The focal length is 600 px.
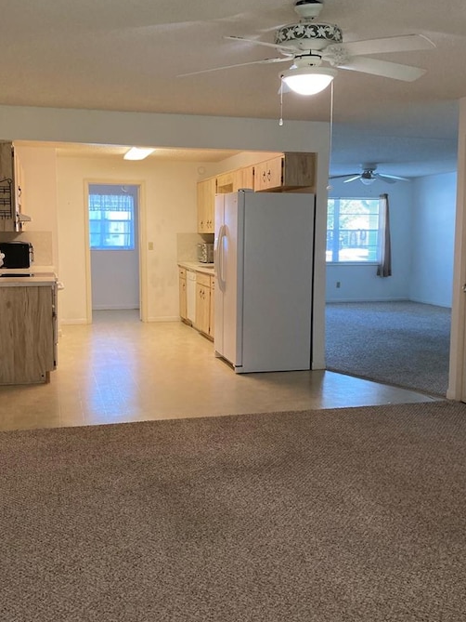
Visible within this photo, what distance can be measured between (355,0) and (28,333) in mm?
3933

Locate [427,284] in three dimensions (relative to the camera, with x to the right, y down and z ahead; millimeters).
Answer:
(3903, -522, 12135)

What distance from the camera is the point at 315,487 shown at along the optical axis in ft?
10.8

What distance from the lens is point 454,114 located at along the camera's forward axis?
5.51 m

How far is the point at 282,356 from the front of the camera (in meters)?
6.11

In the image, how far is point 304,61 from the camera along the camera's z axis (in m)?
2.94

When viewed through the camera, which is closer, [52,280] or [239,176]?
[52,280]

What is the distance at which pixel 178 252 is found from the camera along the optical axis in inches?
363

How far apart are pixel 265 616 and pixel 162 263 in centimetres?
732

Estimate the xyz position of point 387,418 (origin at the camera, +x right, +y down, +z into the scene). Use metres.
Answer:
(1.15, 0.80, 4.51)

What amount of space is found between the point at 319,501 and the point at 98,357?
4.04 m

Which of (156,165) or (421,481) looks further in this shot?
(156,165)

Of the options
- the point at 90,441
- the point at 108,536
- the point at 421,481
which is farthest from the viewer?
the point at 90,441

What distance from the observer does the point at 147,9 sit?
288cm

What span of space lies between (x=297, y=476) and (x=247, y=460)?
37cm

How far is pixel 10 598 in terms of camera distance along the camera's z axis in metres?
2.27

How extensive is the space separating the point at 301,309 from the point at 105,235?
5645 mm

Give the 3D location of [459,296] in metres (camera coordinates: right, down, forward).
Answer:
(1.87, -0.12, 5.01)

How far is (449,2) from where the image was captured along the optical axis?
2.81 metres

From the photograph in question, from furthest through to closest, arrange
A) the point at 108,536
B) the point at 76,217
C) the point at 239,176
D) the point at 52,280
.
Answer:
the point at 76,217 > the point at 239,176 > the point at 52,280 > the point at 108,536

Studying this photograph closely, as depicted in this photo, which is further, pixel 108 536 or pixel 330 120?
pixel 330 120

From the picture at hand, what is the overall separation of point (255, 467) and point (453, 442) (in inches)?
55.6

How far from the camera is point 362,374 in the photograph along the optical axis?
598 centimetres
